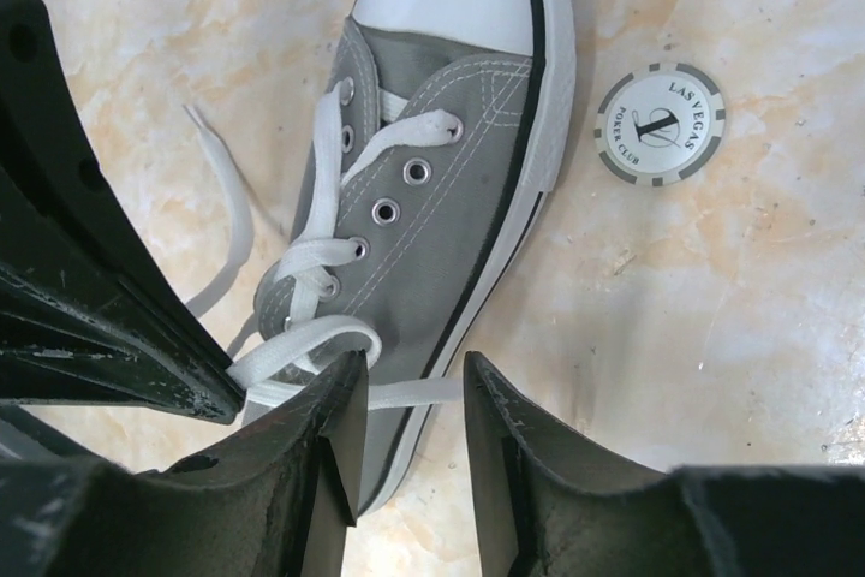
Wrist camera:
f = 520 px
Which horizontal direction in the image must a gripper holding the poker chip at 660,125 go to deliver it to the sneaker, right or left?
left
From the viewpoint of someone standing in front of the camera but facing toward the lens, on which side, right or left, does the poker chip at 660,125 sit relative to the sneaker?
left
